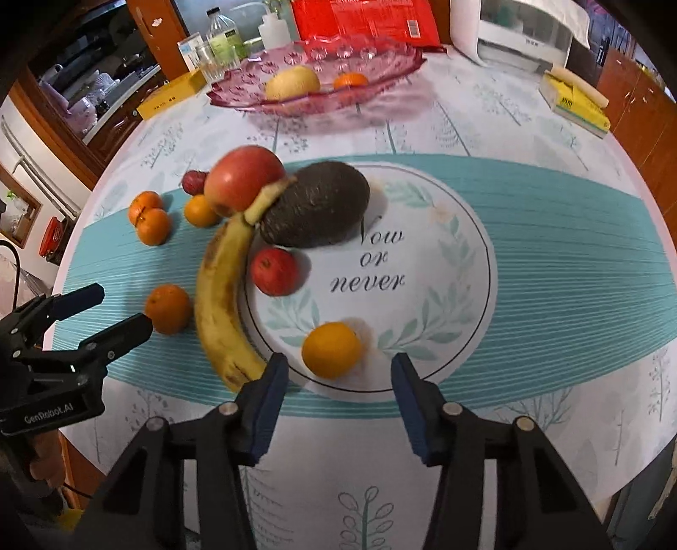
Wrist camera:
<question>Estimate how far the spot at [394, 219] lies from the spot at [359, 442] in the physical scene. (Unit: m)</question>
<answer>0.166 m</answer>
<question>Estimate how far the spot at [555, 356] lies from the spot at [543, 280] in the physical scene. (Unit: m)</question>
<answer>0.063 m</answer>
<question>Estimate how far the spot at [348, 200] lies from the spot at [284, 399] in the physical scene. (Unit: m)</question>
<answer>0.137 m</answer>
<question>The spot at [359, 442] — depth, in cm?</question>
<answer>14.5 cm</answer>
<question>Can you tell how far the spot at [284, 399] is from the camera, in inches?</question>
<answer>6.3 in</answer>
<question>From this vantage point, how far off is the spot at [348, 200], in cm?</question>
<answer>15.8 cm</answer>
